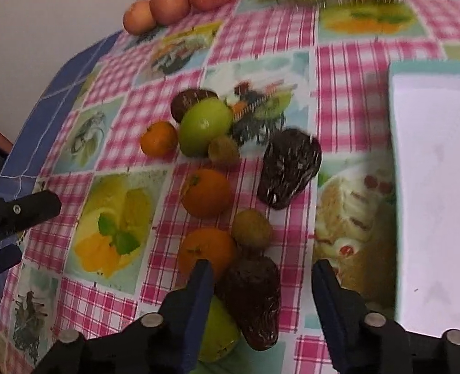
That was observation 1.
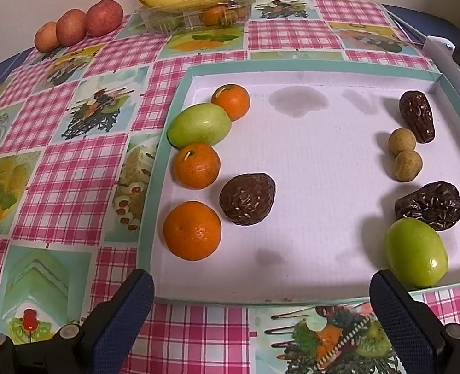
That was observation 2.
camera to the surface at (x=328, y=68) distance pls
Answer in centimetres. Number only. 27.1
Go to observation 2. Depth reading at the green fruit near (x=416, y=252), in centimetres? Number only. 14.2
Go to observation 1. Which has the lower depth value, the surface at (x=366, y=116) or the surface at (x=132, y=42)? surface at (x=366, y=116)
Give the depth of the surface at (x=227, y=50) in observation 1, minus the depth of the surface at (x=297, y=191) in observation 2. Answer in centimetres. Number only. 9.0
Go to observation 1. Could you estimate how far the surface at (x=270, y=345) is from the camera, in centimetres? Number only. 14.2
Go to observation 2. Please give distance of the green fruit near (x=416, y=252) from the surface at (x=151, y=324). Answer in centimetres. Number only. 18.2
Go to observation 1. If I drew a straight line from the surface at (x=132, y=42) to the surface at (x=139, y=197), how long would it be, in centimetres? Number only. 37.8
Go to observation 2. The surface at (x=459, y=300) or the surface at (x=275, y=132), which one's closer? surface at (x=459, y=300)
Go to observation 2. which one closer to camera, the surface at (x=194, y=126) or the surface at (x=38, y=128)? surface at (x=194, y=126)
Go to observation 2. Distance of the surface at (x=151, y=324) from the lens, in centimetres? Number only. 17.6
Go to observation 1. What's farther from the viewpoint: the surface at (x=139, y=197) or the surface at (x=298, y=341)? surface at (x=139, y=197)
